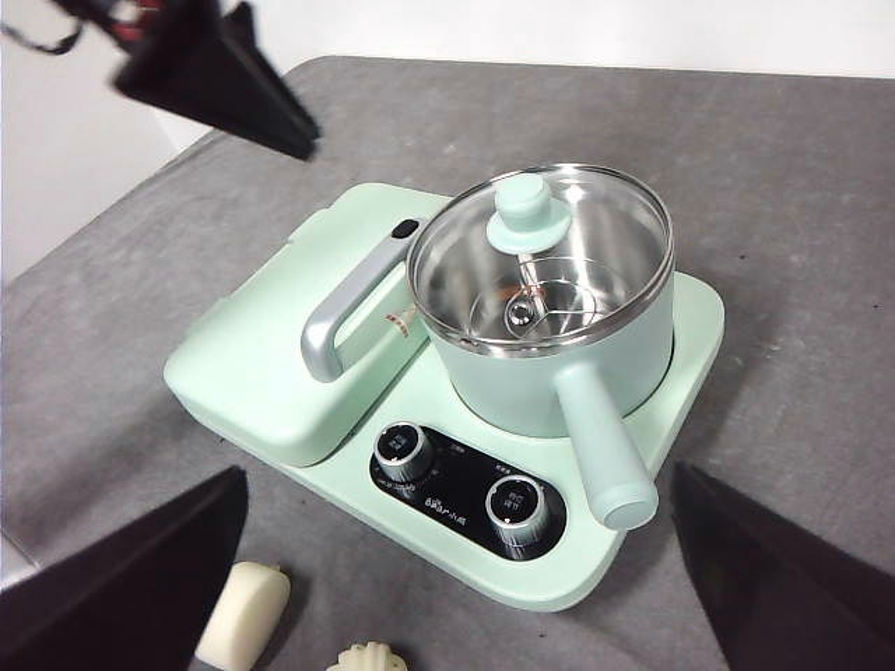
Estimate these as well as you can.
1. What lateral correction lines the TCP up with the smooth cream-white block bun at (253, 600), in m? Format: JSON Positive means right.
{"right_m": -0.128}
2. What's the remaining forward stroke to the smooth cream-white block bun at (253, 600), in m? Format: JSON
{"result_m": 0.204}
